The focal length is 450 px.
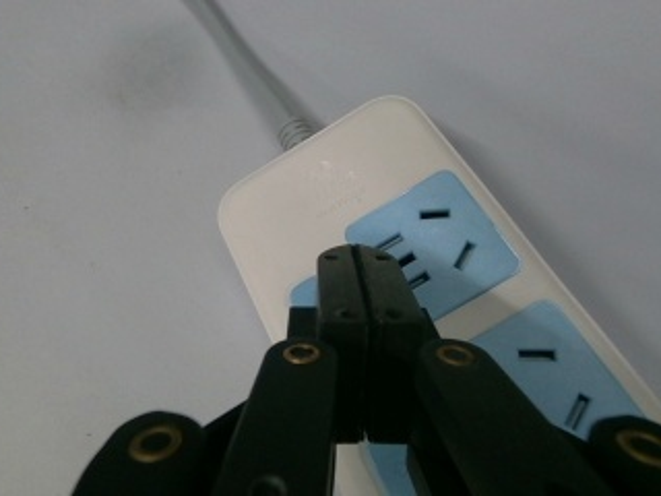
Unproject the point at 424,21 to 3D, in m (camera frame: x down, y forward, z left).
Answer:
(-0.088, 0.176, -0.036)

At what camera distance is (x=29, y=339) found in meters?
0.17

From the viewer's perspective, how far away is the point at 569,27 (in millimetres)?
161

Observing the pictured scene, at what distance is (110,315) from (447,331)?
12.5 centimetres

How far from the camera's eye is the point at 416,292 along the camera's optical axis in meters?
0.12

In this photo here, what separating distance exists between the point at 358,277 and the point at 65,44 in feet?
0.75

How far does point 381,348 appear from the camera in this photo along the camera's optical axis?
7.4cm

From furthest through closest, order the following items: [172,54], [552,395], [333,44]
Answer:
[172,54] → [333,44] → [552,395]

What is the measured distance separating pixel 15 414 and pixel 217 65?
16.2 cm

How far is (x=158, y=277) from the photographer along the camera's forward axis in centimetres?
16.6

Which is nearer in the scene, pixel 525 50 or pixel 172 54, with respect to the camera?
pixel 525 50

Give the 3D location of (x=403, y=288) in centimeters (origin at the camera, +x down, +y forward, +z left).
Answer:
(0.7, 8.4, -1.3)

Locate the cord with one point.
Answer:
(244, 71)

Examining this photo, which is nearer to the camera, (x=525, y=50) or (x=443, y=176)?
(x=443, y=176)

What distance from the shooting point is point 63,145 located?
0.662 ft

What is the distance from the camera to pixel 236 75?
7.47 inches

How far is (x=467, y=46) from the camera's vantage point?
16.8cm

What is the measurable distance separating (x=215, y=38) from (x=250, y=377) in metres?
0.15
